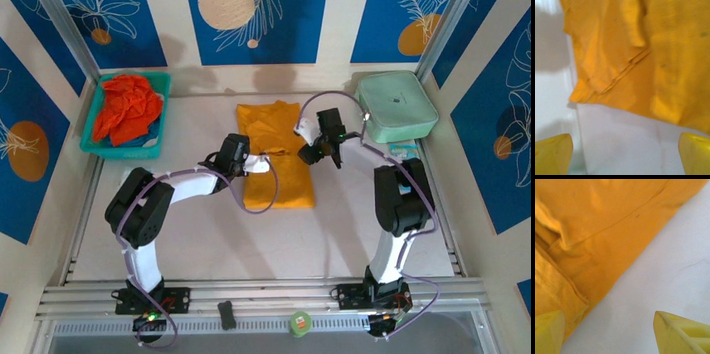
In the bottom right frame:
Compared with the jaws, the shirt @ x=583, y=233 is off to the left.
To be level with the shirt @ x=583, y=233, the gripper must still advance 9.0 cm.
